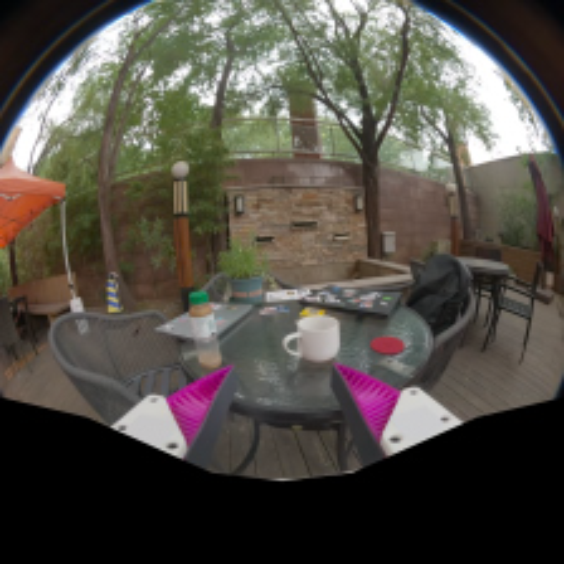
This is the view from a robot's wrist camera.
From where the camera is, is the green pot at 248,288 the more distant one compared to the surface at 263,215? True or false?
False
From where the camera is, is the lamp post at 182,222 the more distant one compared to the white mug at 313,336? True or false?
True
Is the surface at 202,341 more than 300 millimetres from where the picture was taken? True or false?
True
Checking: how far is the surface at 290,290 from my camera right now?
Roughly 108.8 centimetres
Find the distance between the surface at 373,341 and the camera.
Roughly 52.1 centimetres
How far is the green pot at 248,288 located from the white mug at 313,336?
Roughly 47.8 centimetres
